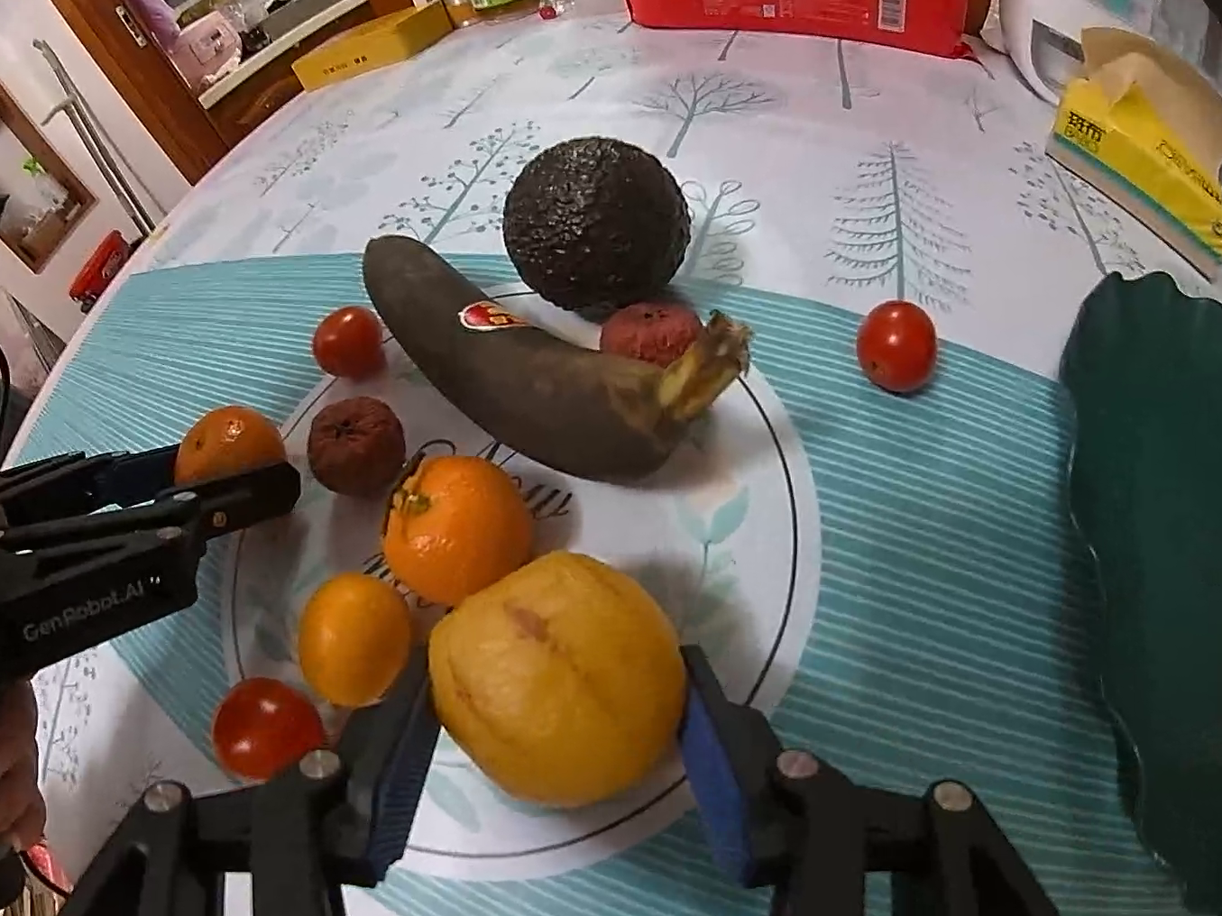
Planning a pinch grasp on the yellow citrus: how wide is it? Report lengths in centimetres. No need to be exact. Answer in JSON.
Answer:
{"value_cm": 5}
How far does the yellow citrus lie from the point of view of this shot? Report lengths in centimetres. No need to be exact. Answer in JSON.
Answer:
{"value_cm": 9}
